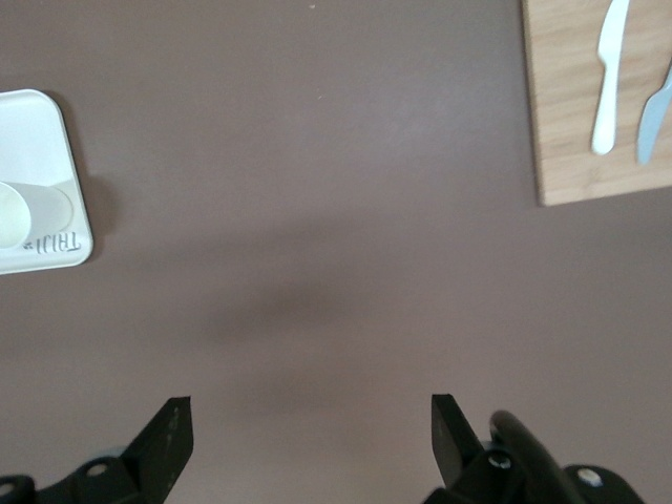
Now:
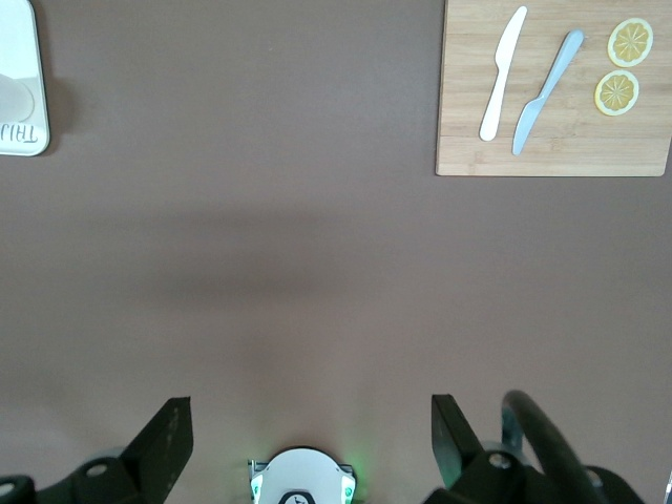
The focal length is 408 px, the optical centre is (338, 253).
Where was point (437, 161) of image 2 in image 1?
[540, 189]
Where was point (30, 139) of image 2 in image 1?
[74, 246]
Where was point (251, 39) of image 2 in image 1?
[296, 90]
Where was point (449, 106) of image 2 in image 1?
[547, 121]
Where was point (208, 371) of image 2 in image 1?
[300, 472]
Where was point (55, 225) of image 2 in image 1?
[110, 334]
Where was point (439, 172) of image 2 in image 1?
[545, 203]
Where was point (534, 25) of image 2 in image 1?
[646, 0]
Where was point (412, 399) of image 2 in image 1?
hidden
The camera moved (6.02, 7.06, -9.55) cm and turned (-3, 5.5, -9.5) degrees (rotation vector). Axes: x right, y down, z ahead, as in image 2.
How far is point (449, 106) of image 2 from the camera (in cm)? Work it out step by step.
In image 1: (547, 121)
Lens distortion: small
Without the rotation = (547, 121) rotated by (3, -5.5, 9.5) degrees = (522, 136)
Parallax in x = 522 - 449 = 73 px
Pixels from centre = 522 - 338 = 184 px
Depth = (focal length × move right - pixels from centre × move ahead) / parallax = (408 × 6.02 - 184 × (-9.55)) / 73 = (2456.16 - (-1757.2)) / 73 = 4213.36 / 73 = 57.7 cm
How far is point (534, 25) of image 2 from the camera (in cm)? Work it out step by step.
In image 1: (646, 0)
Lens distortion: small
Without the rotation = (646, 0) rotated by (3, -5.5, 9.5) degrees = (633, 38)
Parallax in x = 633 - 534 = 99 px
Pixels from centre = 633 - 338 = 295 px
Depth = (focal length × move right - pixels from centre × move ahead) / parallax = (408 × 6.02 - 295 × (-9.55)) / 99 = (2456.16 - (-2817.25)) / 99 = 5273.41 / 99 = 53.3 cm
